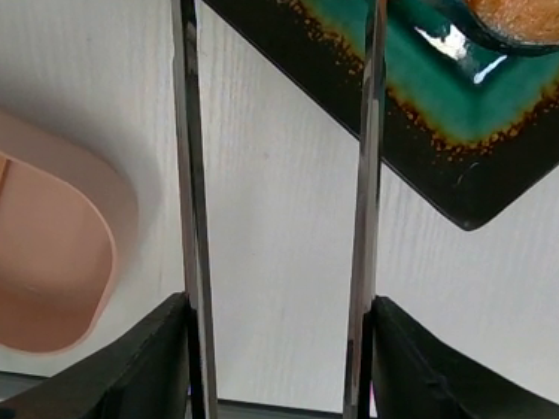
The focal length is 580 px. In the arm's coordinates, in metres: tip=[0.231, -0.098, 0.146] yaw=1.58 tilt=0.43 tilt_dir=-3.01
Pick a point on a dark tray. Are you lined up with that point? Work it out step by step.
Dark tray: pixel (483, 185)
Going straight down, the gripper lands at: (304, 151)
Error right in the picture: about 0.080 m
Error up in the picture: about -0.006 m
Picture right, in the arm's axes = (cos(yaw), sin(yaw)) = (cos(1.58), sin(1.58)) = (-0.009, 1.000)
Picture up, in the arm's axes = (-sin(yaw), cos(yaw)) = (-1.000, -0.009)
Move = error right * picture right + error up * picture up = 0.080 * (-0.009, 1.000) + (-0.006) * (-1.000, -0.009) = (0.005, 0.080) m
Target = tip + move = (0.231, -0.098) + (0.005, 0.080) = (0.236, -0.018) m
Distance to move = sqrt(0.005^2 + 0.080^2) = 0.080 m
Lined up (within 0.02 m)? 0.080 >= 0.02, so no
